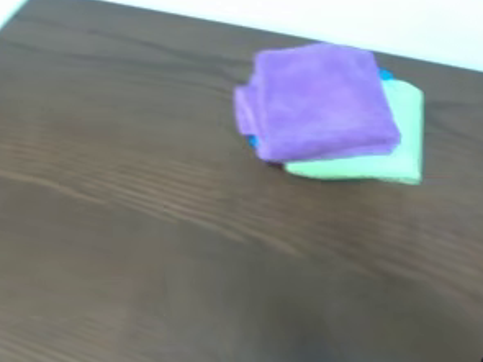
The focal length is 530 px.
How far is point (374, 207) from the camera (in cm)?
57.6
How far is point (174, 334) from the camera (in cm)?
49.3
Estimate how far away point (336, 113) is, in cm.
55.5
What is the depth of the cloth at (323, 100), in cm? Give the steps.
Actual span ≈ 15.5 cm
Edges: (237, 109), (382, 95)
Apparent span = √((382 - 237)² + (109 - 95)²) = 146 px
Distance from the camera = focal length · actual span / apparent span = 530 · 15.5 / 146 = 56.3 cm
